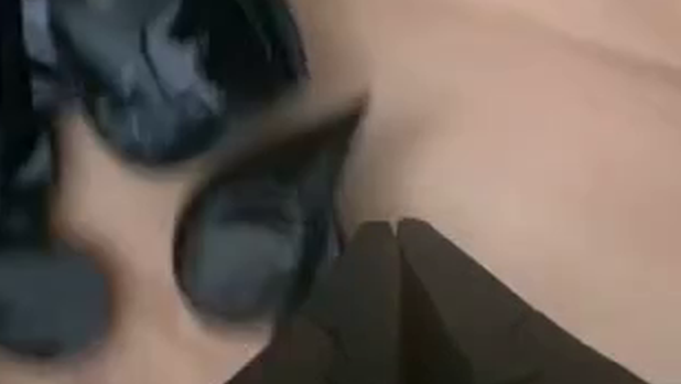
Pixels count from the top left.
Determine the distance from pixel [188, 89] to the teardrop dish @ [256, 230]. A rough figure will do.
about 5 centimetres
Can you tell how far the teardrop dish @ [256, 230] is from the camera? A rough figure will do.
about 22 centimetres
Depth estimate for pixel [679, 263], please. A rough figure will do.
about 18 centimetres
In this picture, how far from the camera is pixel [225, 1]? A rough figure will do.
about 21 centimetres
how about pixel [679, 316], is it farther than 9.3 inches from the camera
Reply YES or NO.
NO
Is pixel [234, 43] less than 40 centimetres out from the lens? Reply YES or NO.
YES
